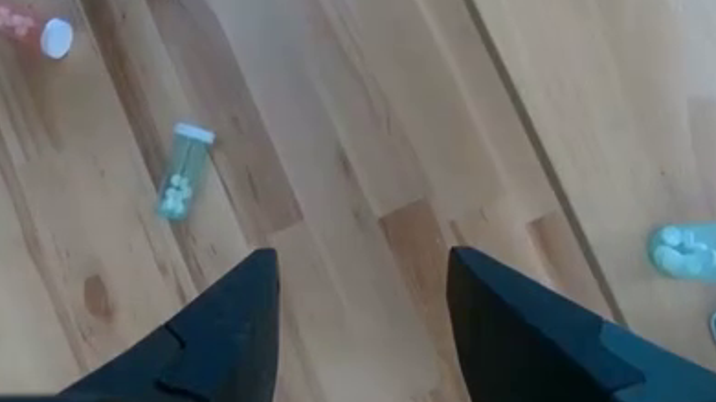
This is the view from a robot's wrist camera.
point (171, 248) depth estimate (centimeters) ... 40.7
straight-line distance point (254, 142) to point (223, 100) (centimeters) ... 3.8
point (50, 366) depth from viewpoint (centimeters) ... 39.7
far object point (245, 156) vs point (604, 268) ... point (245, 156)
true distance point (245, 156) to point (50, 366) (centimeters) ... 19.5
